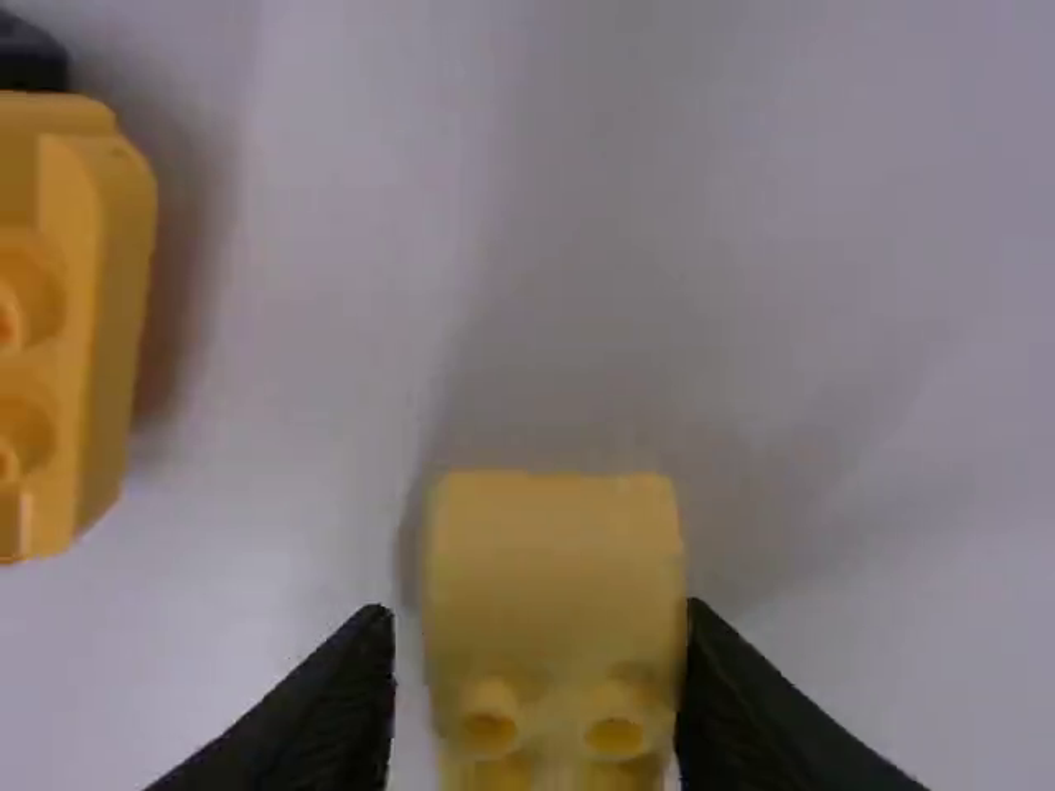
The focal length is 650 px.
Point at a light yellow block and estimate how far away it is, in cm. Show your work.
Location: (554, 613)
Edge pixels: (424, 631), (684, 631)
Size in pixels = 684 - 424 = 260 px
Real size ≈ 3.2 cm
Distance = focal length · real size / size in pixels = 650 · 3.2 / 260 = 8.0 cm
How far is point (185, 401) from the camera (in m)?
0.088
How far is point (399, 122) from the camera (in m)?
0.071
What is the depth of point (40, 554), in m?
0.077
